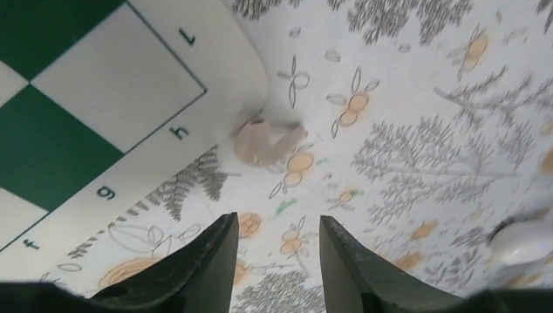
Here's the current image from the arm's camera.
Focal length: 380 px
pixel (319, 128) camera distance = 16.3 cm
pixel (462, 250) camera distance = 30.3 cm
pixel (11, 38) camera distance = 10.1 cm
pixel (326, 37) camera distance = 13.7 cm
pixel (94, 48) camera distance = 11.0 cm
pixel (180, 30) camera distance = 11.6 cm
